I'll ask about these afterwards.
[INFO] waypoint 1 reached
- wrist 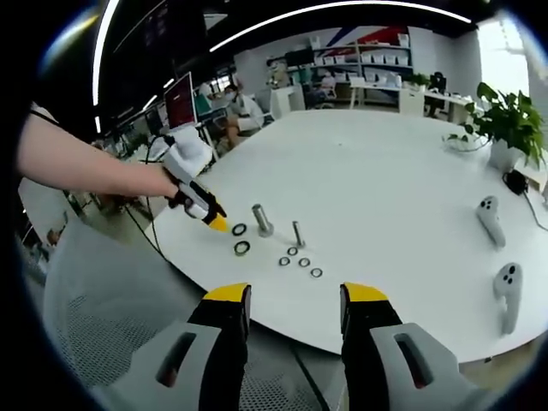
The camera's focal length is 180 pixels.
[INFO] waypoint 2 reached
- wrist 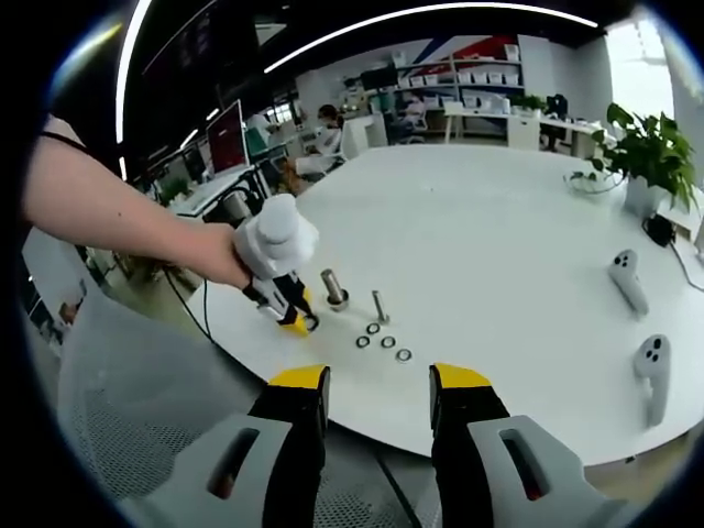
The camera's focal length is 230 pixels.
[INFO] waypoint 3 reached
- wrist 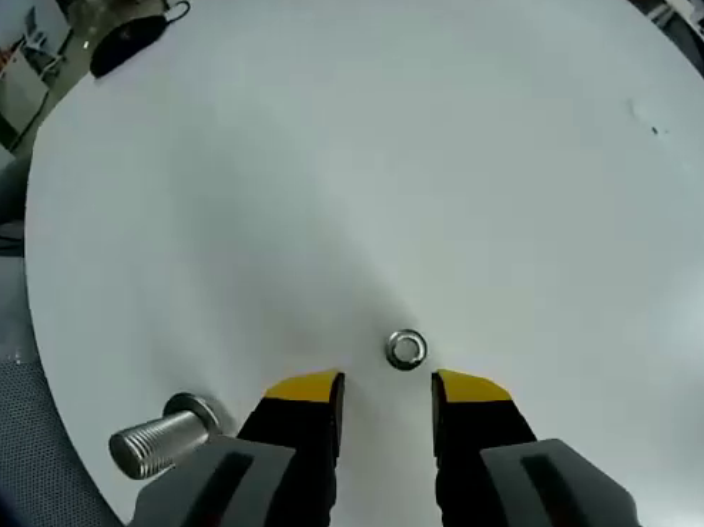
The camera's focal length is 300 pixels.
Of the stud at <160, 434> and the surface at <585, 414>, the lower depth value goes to the stud at <160, 434>.
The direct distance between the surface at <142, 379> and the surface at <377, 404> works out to 137 mm.
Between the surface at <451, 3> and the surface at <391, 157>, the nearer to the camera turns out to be the surface at <391, 157>.
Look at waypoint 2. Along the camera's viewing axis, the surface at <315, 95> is 4110 mm out.
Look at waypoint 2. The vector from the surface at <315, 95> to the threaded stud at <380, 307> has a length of 5559 mm.
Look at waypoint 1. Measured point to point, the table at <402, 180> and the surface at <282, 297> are 391 mm apart.
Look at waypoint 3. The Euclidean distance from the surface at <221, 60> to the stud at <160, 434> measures 260 mm.
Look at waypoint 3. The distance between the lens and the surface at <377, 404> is 133 mm.
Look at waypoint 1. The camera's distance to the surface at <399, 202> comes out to 342 mm.
